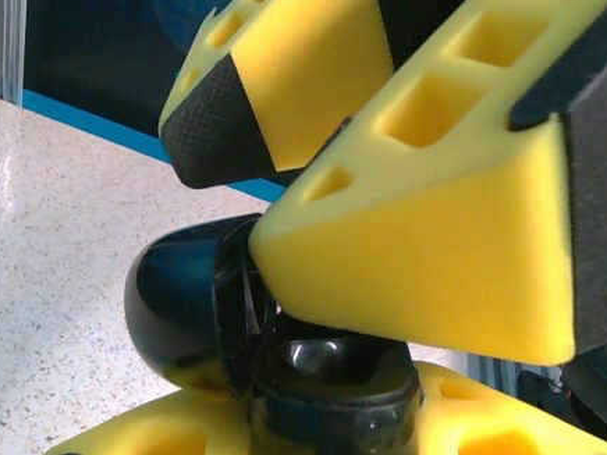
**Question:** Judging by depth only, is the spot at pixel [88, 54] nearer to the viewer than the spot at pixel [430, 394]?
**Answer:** no

